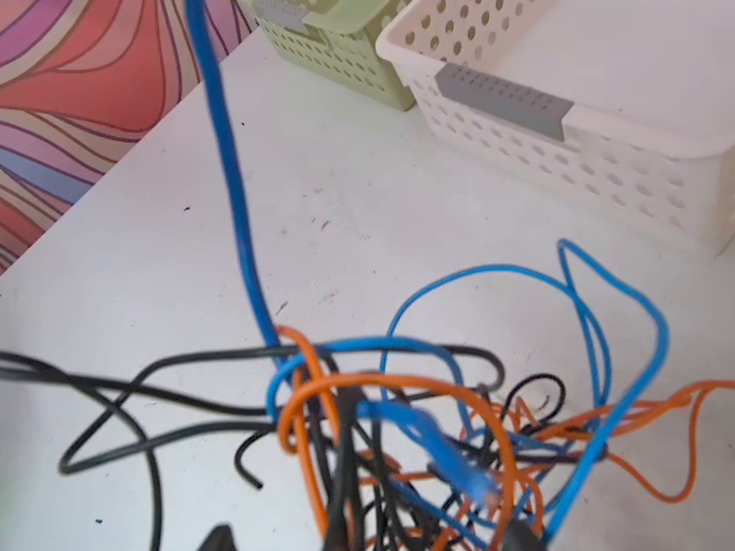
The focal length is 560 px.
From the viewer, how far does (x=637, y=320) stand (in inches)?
10.46

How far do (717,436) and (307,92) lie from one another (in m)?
0.392

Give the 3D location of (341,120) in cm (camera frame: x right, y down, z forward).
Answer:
(-2.2, -11.9, 45.0)

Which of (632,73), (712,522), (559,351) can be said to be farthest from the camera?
(632,73)

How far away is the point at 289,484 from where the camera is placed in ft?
0.984

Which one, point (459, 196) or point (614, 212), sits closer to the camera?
point (614, 212)

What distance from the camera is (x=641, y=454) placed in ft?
0.781

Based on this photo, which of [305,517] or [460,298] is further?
[460,298]

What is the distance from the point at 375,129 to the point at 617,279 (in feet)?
0.701

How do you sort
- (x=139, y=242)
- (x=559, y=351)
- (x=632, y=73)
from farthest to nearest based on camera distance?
(x=139, y=242) > (x=632, y=73) > (x=559, y=351)

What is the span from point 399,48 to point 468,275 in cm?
12.9

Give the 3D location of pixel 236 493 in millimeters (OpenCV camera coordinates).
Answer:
(-71, 109, 311)

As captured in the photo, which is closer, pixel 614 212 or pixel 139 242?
pixel 614 212

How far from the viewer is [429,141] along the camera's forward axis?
392 millimetres

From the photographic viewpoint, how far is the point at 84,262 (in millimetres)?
502

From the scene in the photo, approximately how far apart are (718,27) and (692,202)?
0.535 ft

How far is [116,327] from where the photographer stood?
43.3 centimetres

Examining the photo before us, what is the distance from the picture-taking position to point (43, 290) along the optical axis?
1.664ft

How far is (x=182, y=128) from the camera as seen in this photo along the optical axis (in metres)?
0.557

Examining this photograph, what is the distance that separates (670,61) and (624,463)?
8.99 inches

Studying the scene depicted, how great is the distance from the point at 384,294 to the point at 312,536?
12.7cm

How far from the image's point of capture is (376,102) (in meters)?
0.443

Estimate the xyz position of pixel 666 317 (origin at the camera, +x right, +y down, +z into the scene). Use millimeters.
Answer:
(137, 17, 261)
